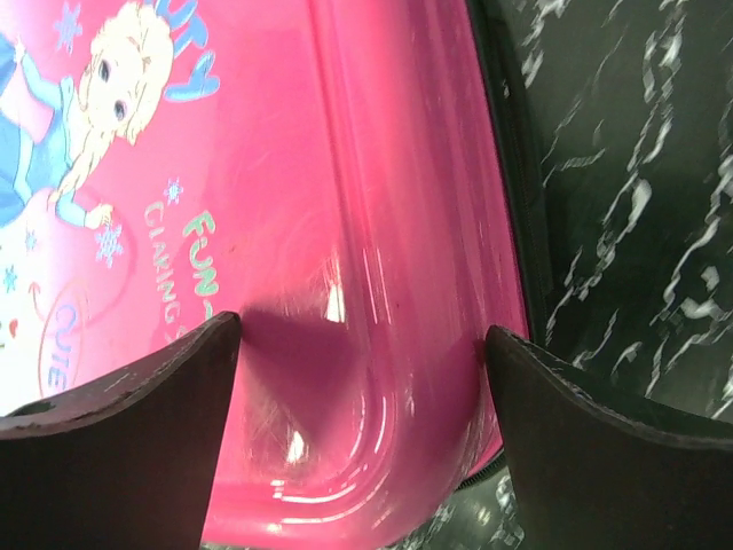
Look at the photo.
From where the picture was taken, the surface at (362, 507) is about 129 millimetres away.
The distance from the camera to the surface at (293, 203) is 148 millimetres.
From where the picture was taken, the surface at (614, 304) is about 301 millimetres away.
